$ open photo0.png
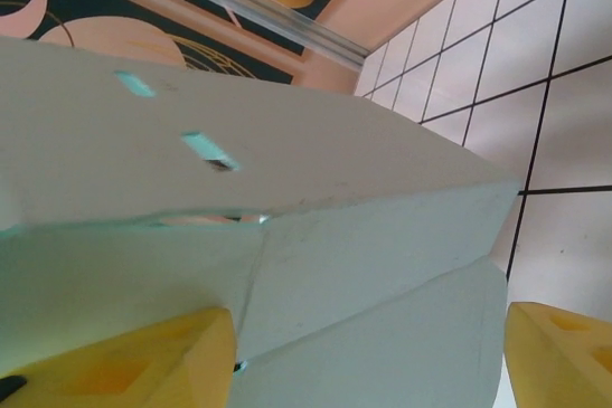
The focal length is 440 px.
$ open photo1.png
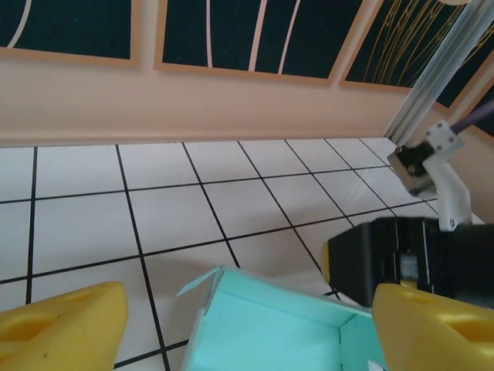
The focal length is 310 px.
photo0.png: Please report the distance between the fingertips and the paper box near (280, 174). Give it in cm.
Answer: 4.2 centimeters
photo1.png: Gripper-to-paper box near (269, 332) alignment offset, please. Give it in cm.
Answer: 2.1 centimeters right and 18.6 centimeters down
